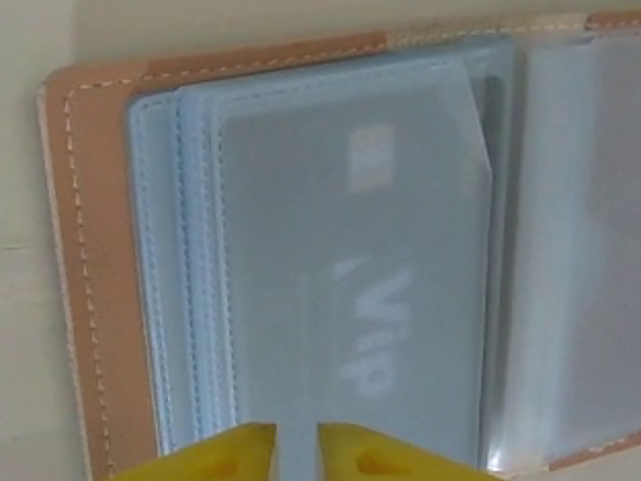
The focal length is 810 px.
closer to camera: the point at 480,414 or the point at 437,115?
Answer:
The point at 437,115
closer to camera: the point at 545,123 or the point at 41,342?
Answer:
The point at 41,342
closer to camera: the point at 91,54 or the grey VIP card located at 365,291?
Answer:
The point at 91,54
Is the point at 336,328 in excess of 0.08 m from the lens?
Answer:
Yep
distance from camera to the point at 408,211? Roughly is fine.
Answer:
0.14 m
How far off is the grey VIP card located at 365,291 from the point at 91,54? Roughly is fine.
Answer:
0.06 m
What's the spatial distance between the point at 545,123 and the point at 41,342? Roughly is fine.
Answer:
0.10 m
